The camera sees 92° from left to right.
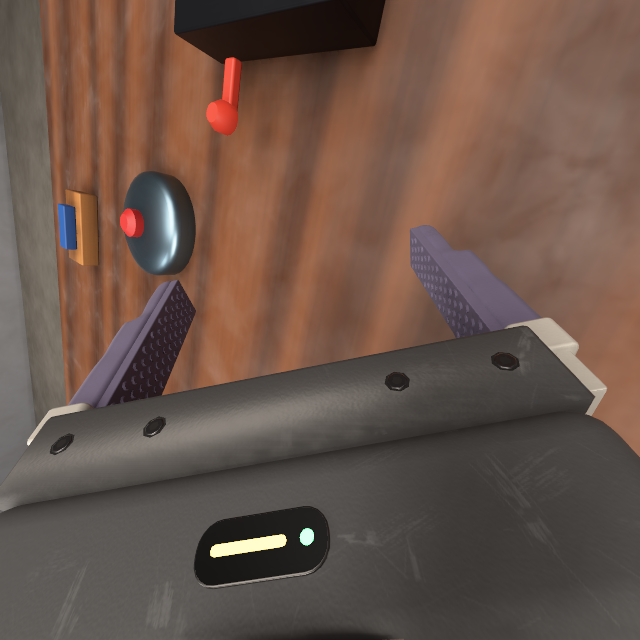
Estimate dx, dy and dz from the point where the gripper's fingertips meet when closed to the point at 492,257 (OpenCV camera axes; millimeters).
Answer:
(109, -12, 23)

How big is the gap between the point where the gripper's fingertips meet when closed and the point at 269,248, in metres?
0.127

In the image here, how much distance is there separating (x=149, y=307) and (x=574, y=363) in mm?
145

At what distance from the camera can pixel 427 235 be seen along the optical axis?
130 millimetres

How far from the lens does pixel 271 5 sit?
7.04 inches

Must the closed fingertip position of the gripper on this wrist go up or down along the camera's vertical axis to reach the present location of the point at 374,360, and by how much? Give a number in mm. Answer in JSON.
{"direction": "down", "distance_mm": 32}

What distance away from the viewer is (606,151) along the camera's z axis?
14.2cm

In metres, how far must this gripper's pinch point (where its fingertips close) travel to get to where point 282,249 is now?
0.116

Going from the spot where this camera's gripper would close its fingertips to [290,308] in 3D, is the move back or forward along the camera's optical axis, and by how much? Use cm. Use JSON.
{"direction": "forward", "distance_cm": 11.4}

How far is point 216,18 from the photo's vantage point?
204mm

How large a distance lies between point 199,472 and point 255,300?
0.239m

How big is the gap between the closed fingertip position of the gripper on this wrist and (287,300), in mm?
116

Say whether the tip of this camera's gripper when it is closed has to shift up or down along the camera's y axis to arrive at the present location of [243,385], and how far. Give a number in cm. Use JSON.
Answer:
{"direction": "down", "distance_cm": 3.8}

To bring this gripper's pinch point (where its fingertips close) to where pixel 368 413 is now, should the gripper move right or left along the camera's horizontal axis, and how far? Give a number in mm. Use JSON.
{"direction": "right", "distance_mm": 20}

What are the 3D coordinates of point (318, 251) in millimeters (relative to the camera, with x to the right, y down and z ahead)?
(-1, -53, 239)

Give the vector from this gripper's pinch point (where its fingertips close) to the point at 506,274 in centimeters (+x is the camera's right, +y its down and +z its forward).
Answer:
(11.5, -0.2, 2.1)

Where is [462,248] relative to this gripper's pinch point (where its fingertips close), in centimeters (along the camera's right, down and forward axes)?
(9.6, -1.9, 3.1)

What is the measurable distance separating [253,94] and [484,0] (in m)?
0.169

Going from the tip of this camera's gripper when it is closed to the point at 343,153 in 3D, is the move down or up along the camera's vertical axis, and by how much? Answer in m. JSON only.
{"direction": "up", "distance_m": 0.093}

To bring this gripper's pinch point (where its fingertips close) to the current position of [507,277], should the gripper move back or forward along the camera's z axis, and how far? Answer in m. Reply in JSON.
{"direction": "forward", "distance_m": 0.021}
